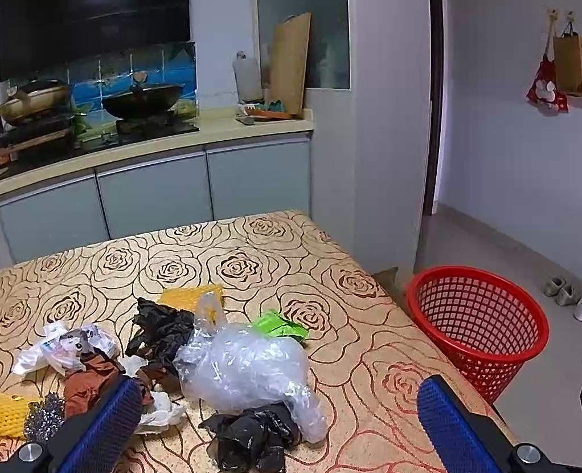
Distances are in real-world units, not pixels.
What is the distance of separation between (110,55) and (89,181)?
0.731m

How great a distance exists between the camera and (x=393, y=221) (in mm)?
1202

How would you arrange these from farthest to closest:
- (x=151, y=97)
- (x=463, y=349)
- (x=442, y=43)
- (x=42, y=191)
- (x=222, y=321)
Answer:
(x=442, y=43) > (x=151, y=97) > (x=42, y=191) > (x=463, y=349) > (x=222, y=321)

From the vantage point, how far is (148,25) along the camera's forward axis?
3.965ft

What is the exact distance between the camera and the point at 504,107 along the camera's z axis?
1790mm

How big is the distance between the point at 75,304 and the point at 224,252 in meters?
0.239

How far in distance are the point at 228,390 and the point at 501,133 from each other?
2282 millimetres

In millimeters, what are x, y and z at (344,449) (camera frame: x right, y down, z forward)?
(44, 164, 235)

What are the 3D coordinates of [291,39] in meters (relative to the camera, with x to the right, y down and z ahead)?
(0.008, -0.745, 1.172)

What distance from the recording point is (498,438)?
6.7cm

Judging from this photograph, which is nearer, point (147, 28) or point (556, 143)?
point (147, 28)

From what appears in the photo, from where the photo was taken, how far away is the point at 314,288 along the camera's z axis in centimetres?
44.5

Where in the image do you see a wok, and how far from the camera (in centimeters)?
(144, 97), 105.9 centimeters

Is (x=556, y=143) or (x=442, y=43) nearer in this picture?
(x=556, y=143)

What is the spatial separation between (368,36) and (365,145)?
1.117 feet

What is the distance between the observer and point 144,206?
1.068 metres

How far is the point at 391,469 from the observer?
0.215m

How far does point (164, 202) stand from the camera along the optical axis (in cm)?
109.6
